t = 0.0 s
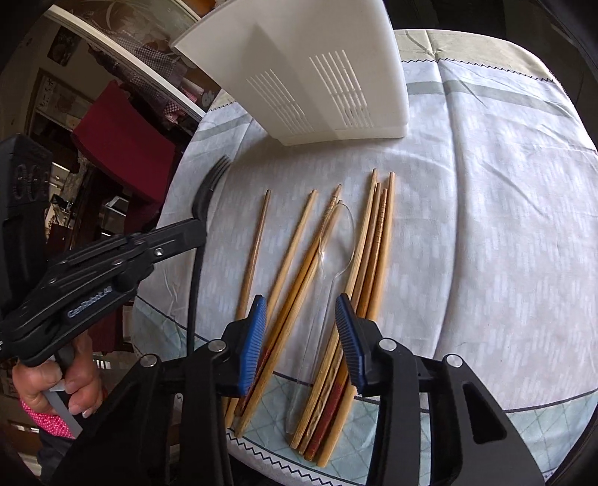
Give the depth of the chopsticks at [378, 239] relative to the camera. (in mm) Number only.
175
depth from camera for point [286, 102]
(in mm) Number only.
165
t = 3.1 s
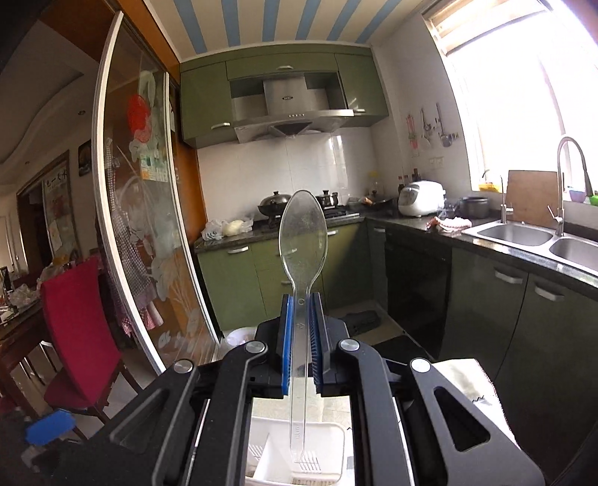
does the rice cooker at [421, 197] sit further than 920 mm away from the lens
Yes.
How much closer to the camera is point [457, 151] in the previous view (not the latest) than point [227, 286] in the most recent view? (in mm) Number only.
1470
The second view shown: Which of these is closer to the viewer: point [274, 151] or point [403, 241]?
point [403, 241]
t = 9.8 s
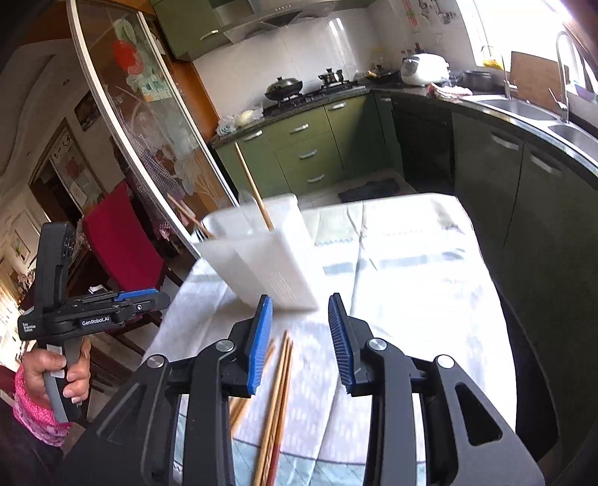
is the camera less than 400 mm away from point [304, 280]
Yes.
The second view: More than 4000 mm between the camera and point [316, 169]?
No.
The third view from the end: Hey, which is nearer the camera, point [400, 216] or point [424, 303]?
point [424, 303]
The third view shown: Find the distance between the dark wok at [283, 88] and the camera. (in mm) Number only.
1437
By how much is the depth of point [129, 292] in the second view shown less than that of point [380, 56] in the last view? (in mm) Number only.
789
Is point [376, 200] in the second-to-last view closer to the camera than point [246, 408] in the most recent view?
No.
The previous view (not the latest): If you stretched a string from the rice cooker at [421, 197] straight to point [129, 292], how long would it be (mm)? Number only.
1551
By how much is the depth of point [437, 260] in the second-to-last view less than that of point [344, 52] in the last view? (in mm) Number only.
607
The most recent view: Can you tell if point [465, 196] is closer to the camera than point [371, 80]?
Yes.
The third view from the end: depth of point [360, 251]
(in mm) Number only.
179
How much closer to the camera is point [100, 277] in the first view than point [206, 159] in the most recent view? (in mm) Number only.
1385
